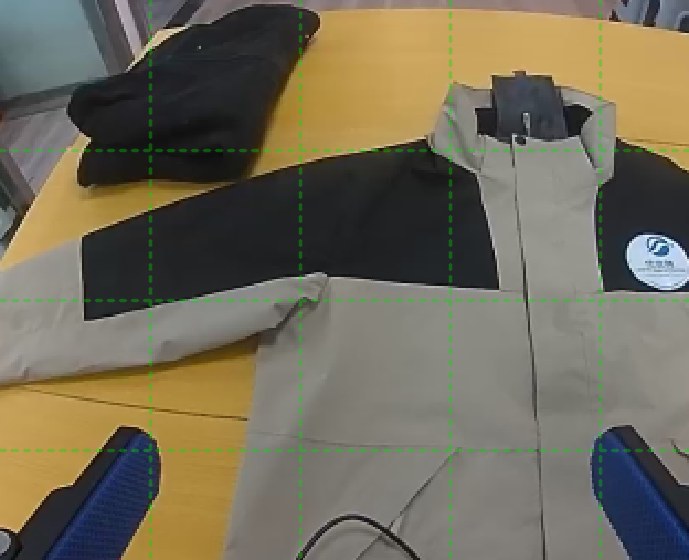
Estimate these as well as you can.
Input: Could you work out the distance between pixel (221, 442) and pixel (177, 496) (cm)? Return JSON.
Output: {"answer_cm": 5.1}
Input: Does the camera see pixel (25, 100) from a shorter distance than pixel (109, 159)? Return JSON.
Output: {"answer": false}
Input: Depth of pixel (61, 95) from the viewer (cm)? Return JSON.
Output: {"answer_cm": 197.4}
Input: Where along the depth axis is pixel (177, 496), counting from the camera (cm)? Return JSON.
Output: {"answer_cm": 32.9}
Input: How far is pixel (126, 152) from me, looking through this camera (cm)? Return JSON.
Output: {"answer_cm": 52.2}
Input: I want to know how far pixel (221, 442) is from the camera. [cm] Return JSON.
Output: {"answer_cm": 35.1}
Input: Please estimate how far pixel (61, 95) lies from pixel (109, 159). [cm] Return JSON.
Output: {"answer_cm": 189.3}
